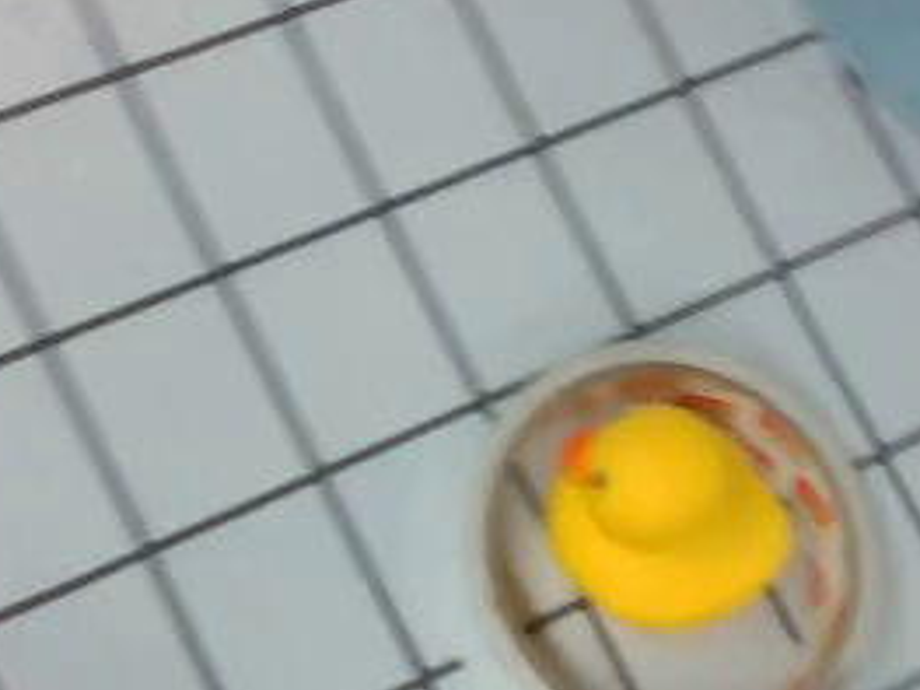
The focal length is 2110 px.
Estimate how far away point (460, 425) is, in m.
0.455
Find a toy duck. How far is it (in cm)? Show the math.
Pixel: (666, 523)
Edges: (575, 579), (747, 460)
Apparent span = sqrt((747 - 575)**2 + (579 - 460)**2) = 209 px
Real span ~ 4.4 cm
Distance = focal length * real span / apparent span = 2110 * 4.4 / 209 = 44.4 cm
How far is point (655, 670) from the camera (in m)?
0.450
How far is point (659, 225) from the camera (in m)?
0.480
